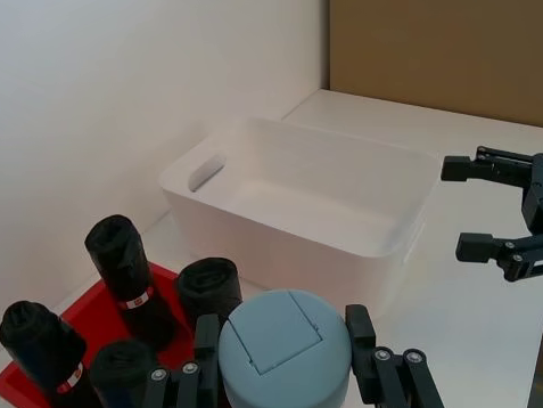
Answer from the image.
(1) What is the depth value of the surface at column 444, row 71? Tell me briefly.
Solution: Roughly 32.6 inches.
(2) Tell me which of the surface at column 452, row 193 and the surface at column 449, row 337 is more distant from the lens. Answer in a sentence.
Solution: The more distant is the surface at column 452, row 193.
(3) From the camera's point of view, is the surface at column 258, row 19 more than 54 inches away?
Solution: no
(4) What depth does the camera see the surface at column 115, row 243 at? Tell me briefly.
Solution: Looks like 15.0 inches.
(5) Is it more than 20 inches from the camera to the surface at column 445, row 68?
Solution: yes
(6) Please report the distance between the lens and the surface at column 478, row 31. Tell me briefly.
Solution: Looks like 30.0 inches.
